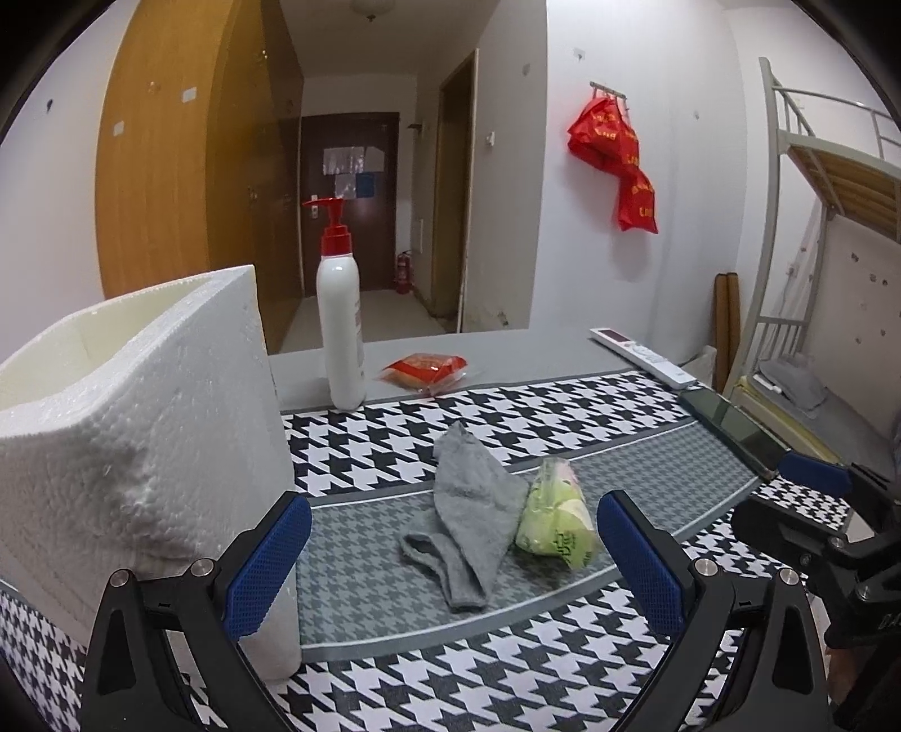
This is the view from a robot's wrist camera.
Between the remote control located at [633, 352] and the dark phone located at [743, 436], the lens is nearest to the dark phone.
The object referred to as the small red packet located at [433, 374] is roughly 9.2 cm long.
